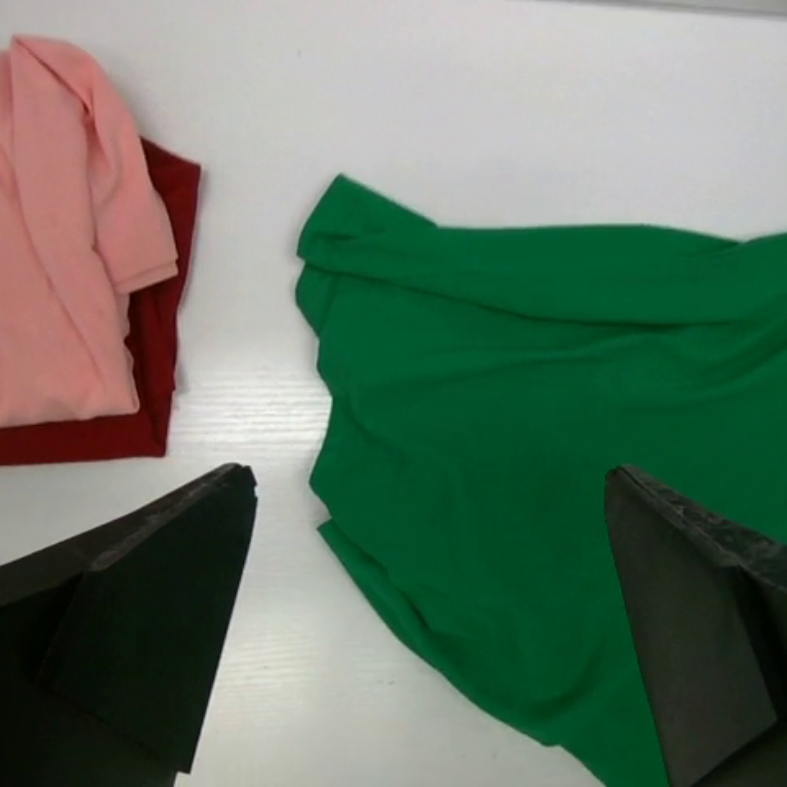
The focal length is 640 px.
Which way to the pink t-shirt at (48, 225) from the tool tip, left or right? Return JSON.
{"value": "left"}
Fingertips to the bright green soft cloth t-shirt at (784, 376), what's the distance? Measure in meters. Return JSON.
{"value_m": 0.357}
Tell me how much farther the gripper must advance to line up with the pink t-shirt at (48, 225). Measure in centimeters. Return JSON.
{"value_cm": 21.0}
